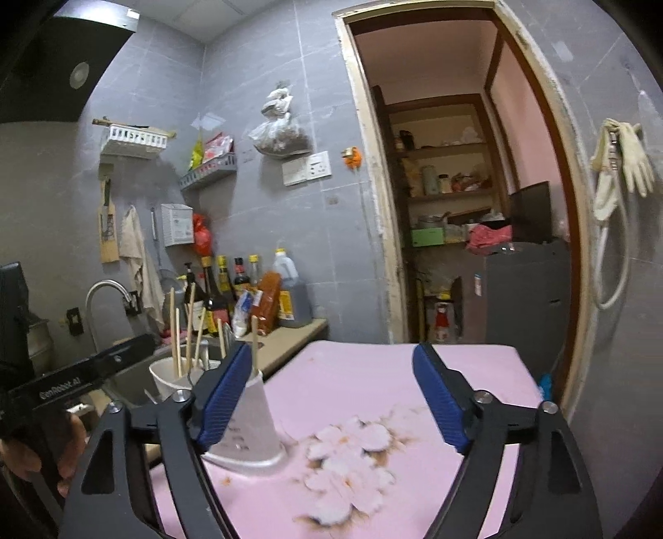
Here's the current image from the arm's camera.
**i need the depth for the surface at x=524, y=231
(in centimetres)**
About 110.5 cm from the camera.

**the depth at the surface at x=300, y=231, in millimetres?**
840 mm or so.

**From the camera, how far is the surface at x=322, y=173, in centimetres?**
It's about 77.3 cm away.

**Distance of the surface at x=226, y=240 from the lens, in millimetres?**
It's roughly 973 mm from the lens.

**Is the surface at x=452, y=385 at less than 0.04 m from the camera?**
Nope.

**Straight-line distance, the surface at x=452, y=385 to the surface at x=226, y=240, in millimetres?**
I get 1026 mm.

